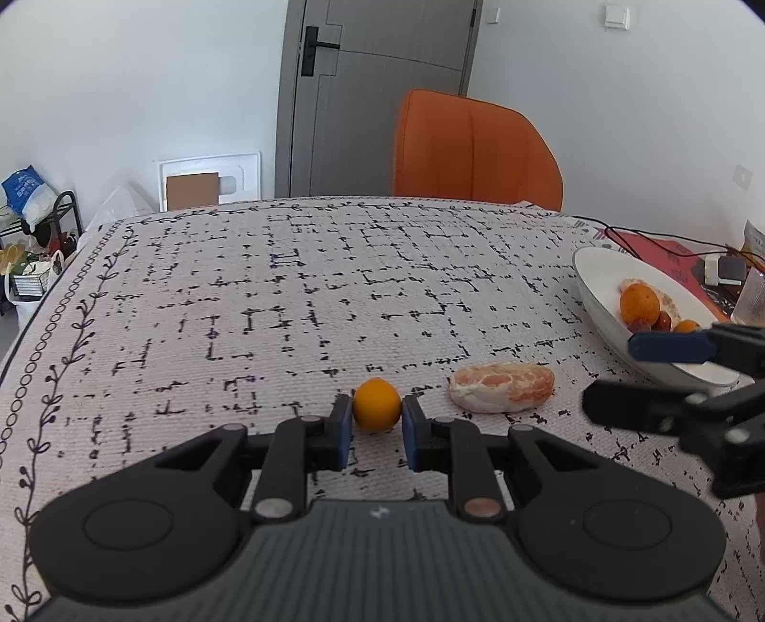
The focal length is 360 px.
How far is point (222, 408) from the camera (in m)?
0.161
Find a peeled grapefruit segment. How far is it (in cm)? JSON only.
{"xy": [502, 386], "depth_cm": 17.9}
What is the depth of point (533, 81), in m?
1.058
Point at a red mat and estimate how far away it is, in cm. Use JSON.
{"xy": [657, 252], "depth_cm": 52.4}
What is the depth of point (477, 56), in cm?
131.8
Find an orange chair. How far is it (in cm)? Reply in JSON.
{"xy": [474, 151], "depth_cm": 73.5}
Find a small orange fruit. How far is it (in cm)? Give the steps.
Location: (377, 405)
Endpoints: (377, 377), (377, 433)
Apparent size = 433 - 377 = 56 px
Real size ≈ 2.4 cm
Depth = focal length · real size / apparent size = 360 · 2.4 / 56 = 15.4 cm
